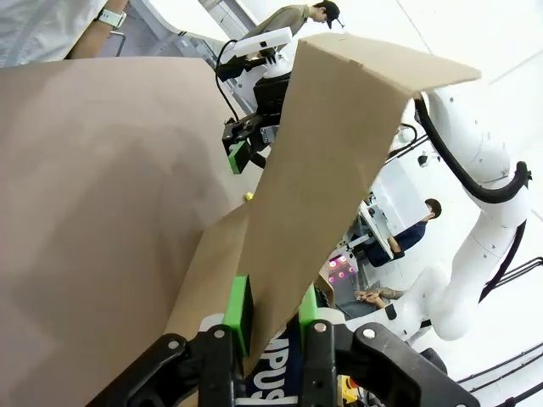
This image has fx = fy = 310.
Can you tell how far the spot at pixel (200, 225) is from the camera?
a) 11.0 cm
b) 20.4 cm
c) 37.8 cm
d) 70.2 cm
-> c) 37.8 cm
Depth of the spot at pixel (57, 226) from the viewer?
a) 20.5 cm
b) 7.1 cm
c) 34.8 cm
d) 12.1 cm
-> a) 20.5 cm
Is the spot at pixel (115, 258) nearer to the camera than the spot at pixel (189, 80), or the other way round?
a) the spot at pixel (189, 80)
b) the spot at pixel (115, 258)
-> b) the spot at pixel (115, 258)
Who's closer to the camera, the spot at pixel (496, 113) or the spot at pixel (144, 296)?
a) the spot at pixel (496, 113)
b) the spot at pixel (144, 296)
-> b) the spot at pixel (144, 296)
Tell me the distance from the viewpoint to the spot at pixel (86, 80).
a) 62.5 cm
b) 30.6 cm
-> b) 30.6 cm
